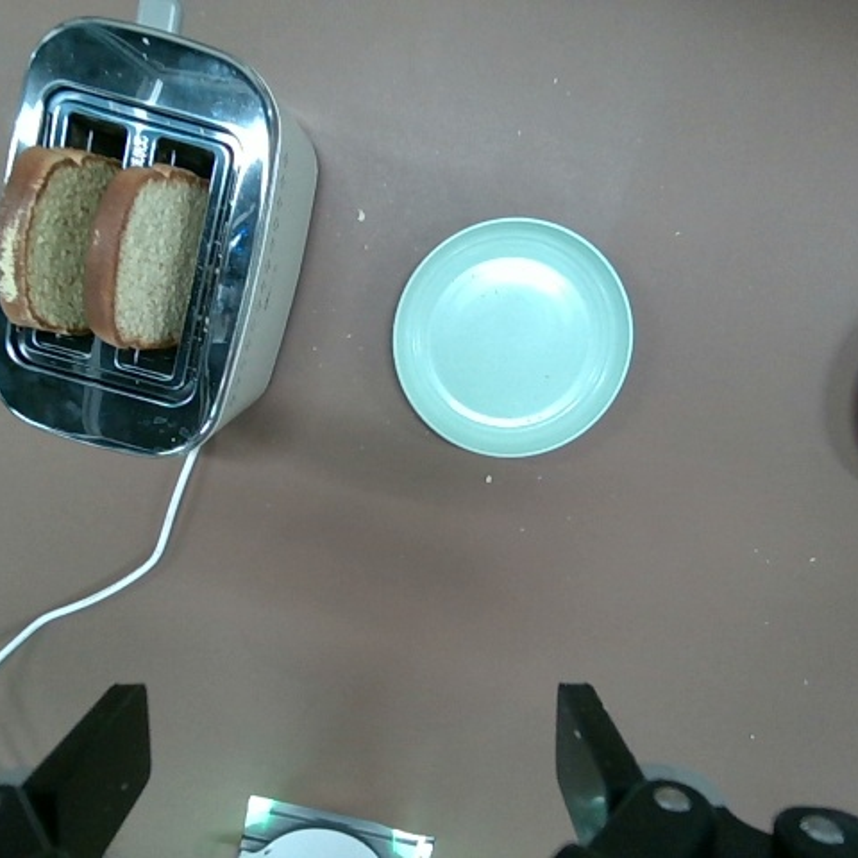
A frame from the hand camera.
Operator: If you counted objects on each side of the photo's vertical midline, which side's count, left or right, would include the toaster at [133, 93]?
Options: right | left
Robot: left
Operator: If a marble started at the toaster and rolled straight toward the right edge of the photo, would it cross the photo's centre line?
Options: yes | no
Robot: yes
